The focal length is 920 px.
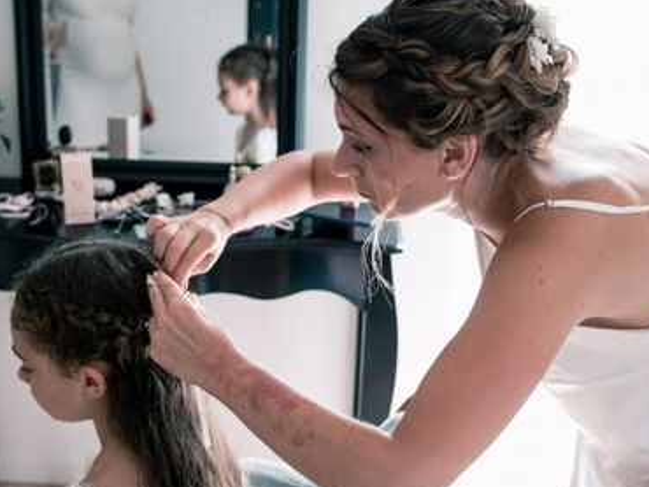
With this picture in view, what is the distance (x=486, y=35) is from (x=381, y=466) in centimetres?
45

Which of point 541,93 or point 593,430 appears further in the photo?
point 593,430

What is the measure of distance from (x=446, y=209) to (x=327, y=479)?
420 millimetres

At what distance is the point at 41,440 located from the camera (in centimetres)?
231

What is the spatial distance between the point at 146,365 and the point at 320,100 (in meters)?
1.06

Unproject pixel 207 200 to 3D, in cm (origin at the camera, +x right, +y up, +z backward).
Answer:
(-25, 9, -200)

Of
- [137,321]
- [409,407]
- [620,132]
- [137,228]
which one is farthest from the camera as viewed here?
[620,132]

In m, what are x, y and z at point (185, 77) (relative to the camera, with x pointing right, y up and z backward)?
(-0.30, 0.35, -1.99)

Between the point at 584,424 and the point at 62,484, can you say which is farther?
the point at 62,484

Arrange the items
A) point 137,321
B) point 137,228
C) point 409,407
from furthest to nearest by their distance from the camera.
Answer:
point 137,228 > point 137,321 > point 409,407

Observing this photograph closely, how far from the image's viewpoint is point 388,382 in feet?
6.56

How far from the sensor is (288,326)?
2.23 metres

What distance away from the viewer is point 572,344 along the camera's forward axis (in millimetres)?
1111

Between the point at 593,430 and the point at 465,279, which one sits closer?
the point at 593,430

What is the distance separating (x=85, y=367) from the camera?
3.64 feet

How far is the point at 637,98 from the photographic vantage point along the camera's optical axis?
209 cm

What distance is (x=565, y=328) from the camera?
3.06 feet

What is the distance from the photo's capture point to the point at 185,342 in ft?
3.17

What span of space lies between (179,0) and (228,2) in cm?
10

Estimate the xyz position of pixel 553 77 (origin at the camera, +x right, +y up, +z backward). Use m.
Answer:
(0.25, 0.18, -1.04)

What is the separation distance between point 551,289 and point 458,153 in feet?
0.64

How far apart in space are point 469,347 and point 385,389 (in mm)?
1119

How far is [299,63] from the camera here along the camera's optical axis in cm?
199
